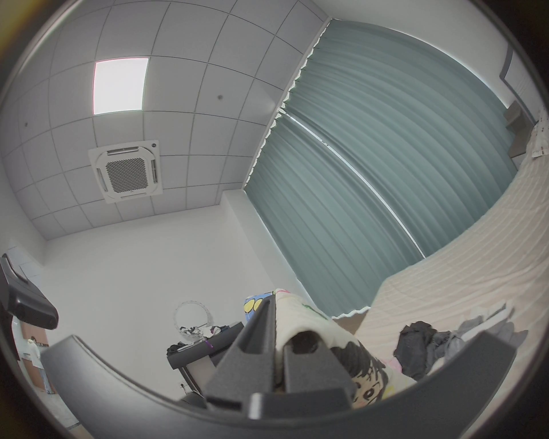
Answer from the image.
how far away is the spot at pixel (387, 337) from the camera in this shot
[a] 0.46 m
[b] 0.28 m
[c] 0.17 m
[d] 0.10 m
[a]
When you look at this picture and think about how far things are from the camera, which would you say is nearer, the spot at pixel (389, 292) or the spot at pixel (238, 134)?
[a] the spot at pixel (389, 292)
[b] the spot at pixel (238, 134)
[a]
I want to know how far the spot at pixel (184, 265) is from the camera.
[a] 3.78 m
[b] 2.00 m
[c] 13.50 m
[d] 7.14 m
[b]
